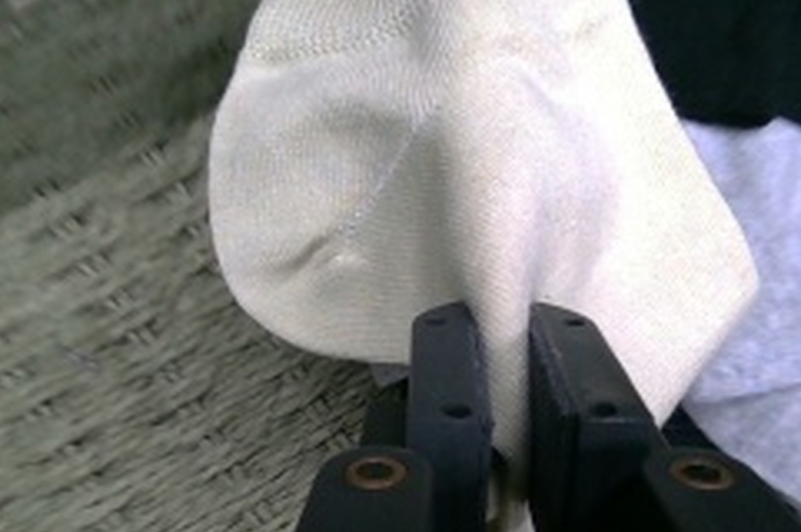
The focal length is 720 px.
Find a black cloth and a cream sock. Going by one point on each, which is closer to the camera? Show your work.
Black cloth: at (769, 38), depth ≈ 19.2 cm
Cream sock: at (457, 161), depth ≈ 10.4 cm
Depths: 10.4 < 19.2
Closer: cream sock
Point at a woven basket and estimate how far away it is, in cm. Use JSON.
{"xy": [31, 413], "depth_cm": 16.5}
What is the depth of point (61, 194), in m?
0.168
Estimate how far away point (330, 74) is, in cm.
12.5
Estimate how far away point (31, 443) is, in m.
0.164
